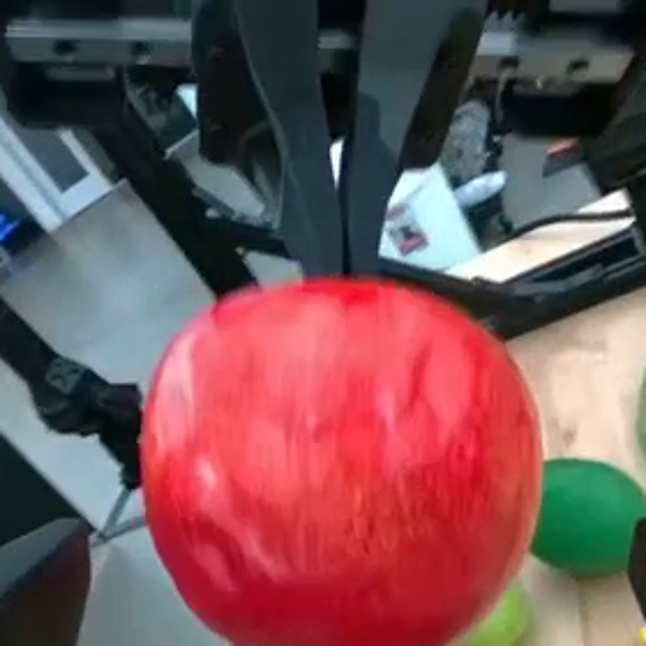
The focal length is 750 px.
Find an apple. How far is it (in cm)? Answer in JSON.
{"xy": [342, 469], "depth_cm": 11.5}
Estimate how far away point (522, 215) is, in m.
2.67
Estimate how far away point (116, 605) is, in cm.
237.4
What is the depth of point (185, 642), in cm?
204.1
